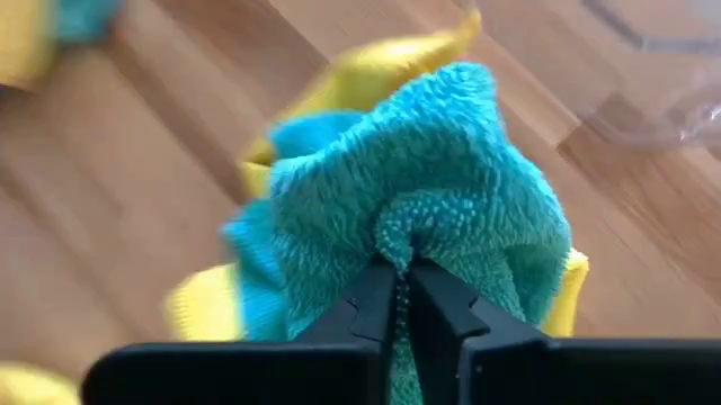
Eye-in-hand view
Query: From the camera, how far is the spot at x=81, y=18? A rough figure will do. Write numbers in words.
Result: Twenty centimetres
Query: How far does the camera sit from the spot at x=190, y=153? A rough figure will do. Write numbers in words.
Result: Twenty centimetres
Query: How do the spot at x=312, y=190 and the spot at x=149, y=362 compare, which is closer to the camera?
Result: The spot at x=149, y=362
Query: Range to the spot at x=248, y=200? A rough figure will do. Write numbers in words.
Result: Twenty centimetres
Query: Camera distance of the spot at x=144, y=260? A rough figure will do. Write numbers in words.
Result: Twenty centimetres
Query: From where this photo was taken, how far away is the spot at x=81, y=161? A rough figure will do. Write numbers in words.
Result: Twenty-one centimetres
